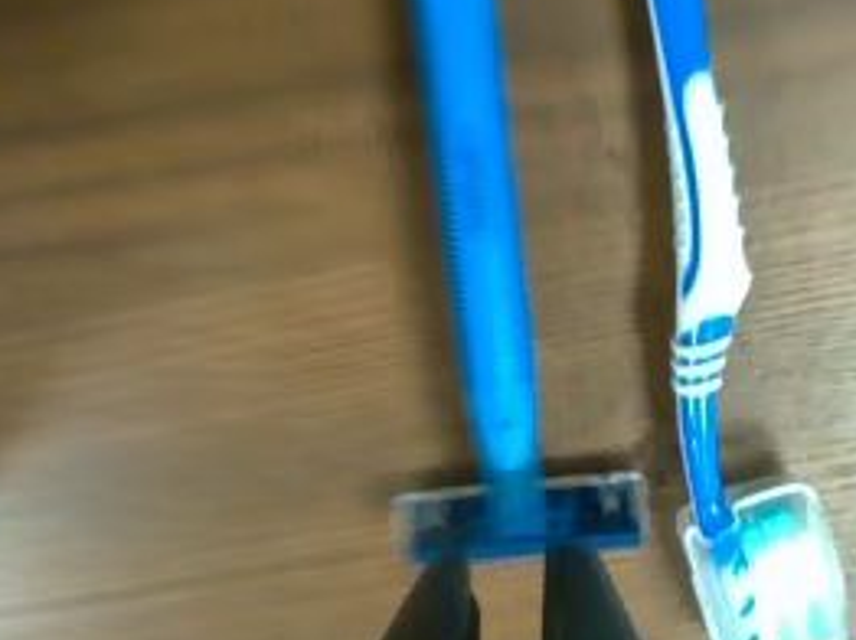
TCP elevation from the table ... 85 mm
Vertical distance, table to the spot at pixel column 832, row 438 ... 0 mm
